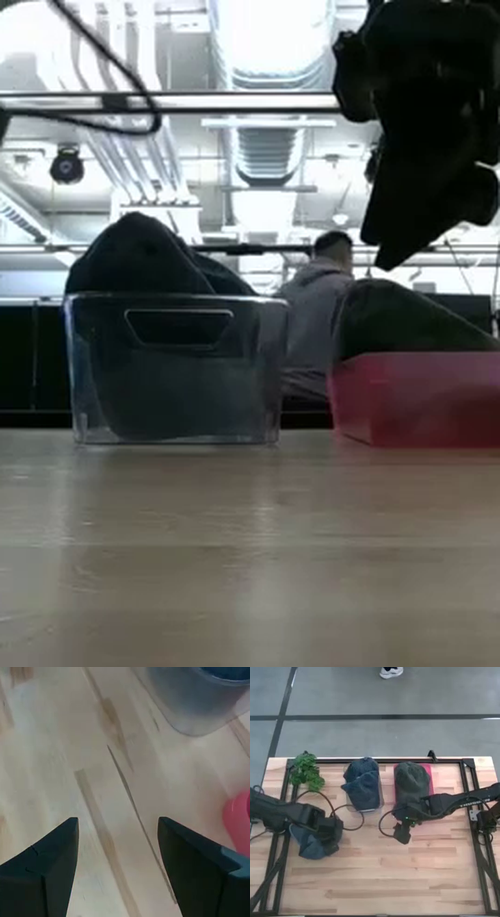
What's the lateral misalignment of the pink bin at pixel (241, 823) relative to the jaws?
right 4 inches
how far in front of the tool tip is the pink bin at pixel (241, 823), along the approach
2 inches
